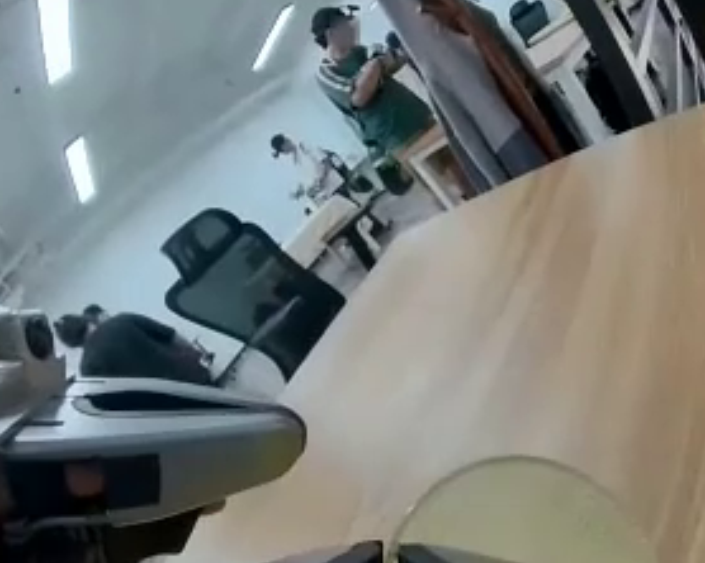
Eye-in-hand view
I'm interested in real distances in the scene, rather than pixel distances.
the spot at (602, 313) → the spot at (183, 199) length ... 5.40 m
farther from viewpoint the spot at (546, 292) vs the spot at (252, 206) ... the spot at (252, 206)
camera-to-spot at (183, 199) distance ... 4.94 m
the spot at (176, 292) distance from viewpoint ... 1.24 m
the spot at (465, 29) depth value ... 0.76 m
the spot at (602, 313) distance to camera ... 0.24 m
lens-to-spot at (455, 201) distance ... 2.10 m
